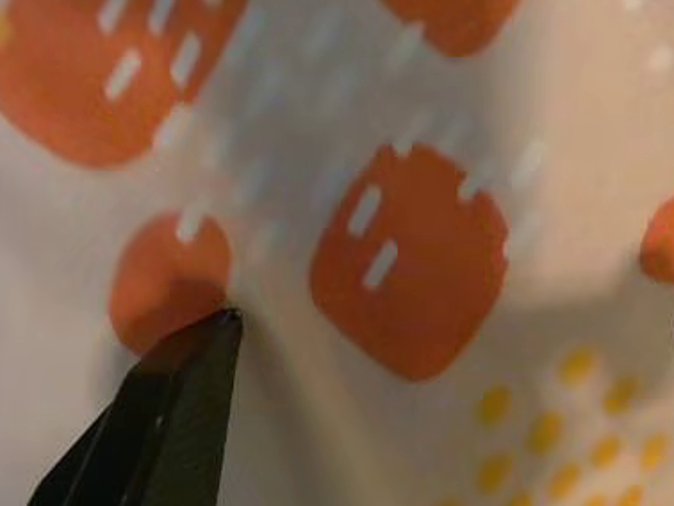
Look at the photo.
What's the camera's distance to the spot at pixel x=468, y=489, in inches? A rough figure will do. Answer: Roughly 5 inches from the viewpoint.
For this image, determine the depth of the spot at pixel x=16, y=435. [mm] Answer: Roughly 103 millimeters from the viewpoint.
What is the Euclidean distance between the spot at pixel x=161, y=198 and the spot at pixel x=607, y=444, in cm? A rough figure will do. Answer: 9 centimeters or so.
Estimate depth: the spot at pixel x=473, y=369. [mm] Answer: It's 120 millimeters away.
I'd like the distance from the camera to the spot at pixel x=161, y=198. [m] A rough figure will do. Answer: Maybe 0.10 meters.
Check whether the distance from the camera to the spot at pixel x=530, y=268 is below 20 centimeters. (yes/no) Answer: Yes.
